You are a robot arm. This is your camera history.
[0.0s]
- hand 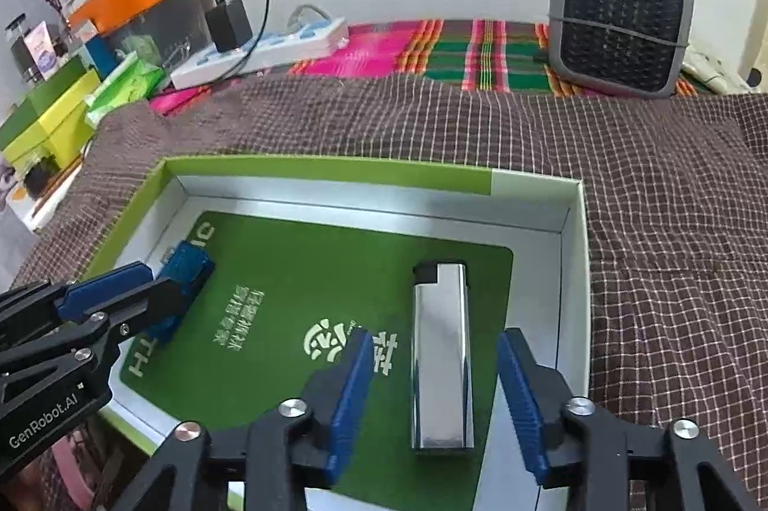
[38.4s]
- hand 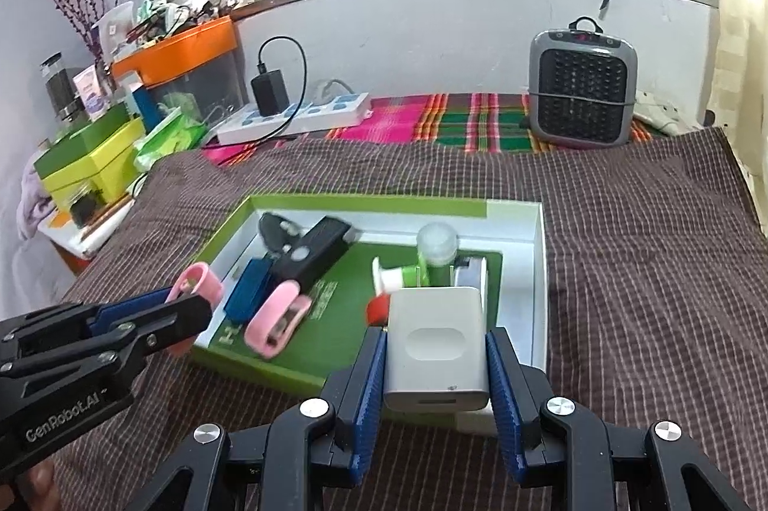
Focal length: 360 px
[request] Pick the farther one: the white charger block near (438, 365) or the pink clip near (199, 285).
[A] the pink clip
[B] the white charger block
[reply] A
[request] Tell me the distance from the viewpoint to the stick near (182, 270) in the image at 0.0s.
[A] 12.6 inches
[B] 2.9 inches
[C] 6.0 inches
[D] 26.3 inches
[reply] C
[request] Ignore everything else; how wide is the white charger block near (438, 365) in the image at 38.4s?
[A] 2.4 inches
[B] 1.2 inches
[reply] B
